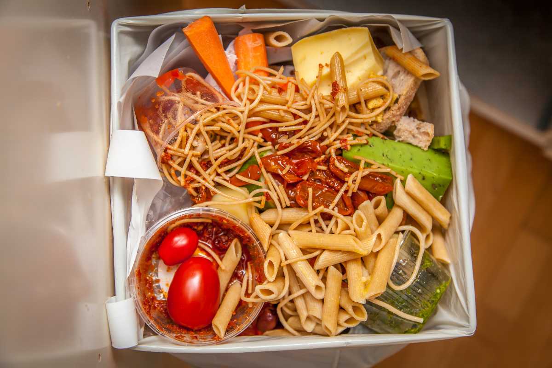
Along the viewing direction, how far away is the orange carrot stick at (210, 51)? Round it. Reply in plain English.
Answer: The distance from the camera to the orange carrot stick at (210, 51) is 37cm.
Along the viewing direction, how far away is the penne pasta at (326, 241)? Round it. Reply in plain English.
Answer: The distance from the camera to the penne pasta at (326, 241) is 36cm.
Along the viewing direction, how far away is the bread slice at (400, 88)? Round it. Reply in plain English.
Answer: The distance from the camera to the bread slice at (400, 88) is 39cm.
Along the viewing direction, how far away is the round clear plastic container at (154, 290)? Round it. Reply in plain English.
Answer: The distance from the camera to the round clear plastic container at (154, 290) is 38cm.
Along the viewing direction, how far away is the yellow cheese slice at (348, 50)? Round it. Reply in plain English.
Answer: The distance from the camera to the yellow cheese slice at (348, 50) is 38cm.
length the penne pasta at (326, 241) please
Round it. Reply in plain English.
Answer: Physically, the penne pasta at (326, 241) is about 5cm in length.
